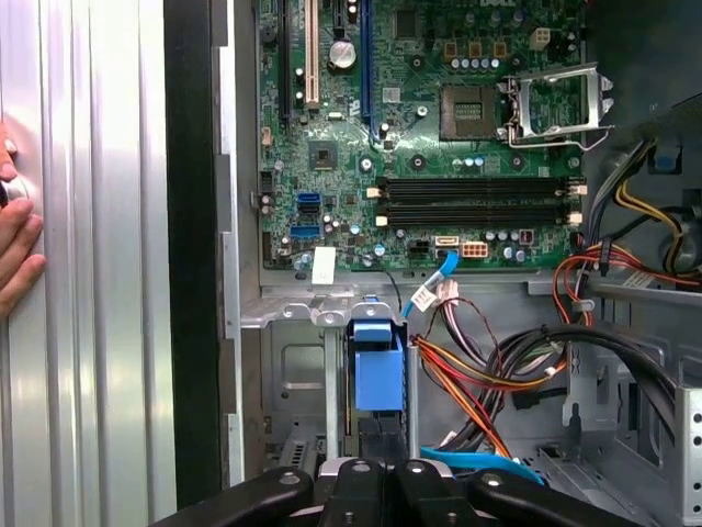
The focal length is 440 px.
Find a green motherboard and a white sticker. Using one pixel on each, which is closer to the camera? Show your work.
Green motherboard: at (388, 167), depth: about 32.9 cm
White sticker: at (325, 255), depth: about 27.6 cm
Comparison: 27.6 < 32.9
Closer to the camera: white sticker
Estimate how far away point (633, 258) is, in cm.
29.4
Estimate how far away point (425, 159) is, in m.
0.33
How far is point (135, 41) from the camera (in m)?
0.34
